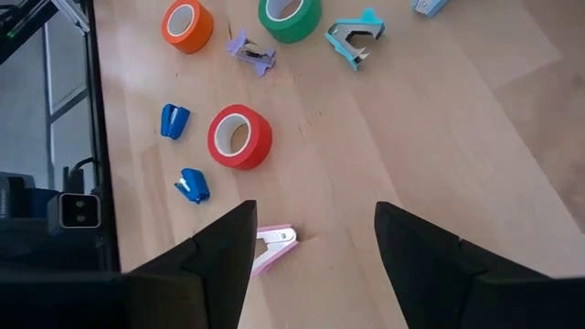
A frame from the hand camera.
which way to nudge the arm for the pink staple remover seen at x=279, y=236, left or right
Left, judging by the image.
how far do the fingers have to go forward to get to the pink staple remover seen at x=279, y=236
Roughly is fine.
Something like 124 mm.
